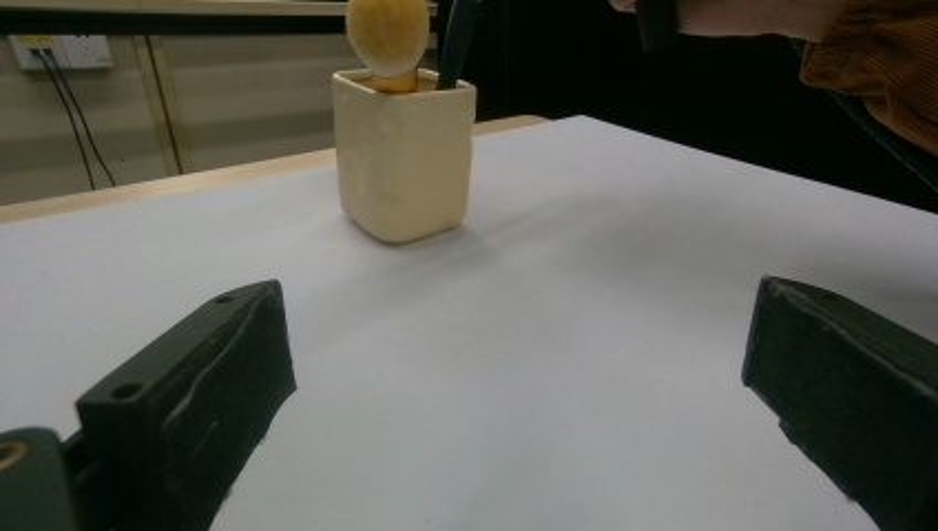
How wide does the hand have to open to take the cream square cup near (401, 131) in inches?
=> 3.8
